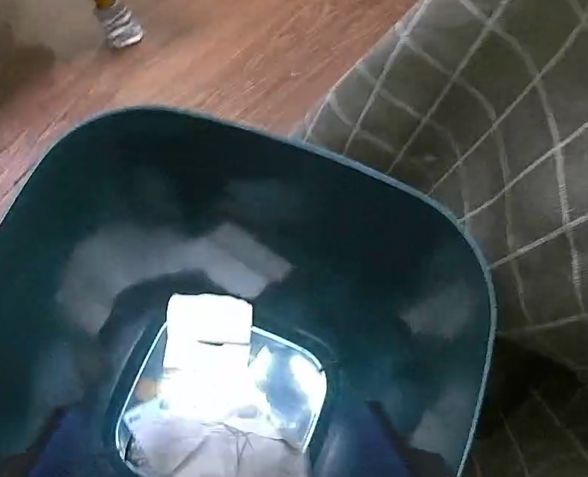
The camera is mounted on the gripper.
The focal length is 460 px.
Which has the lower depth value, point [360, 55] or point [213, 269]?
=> Point [213, 269] is nearer the lens.
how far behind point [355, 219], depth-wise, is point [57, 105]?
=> Close to 30.1 cm.
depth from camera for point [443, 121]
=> 23.2 cm.
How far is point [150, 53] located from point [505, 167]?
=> My estimate is 54.9 cm.
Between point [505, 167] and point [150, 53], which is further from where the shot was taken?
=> That would be point [150, 53].
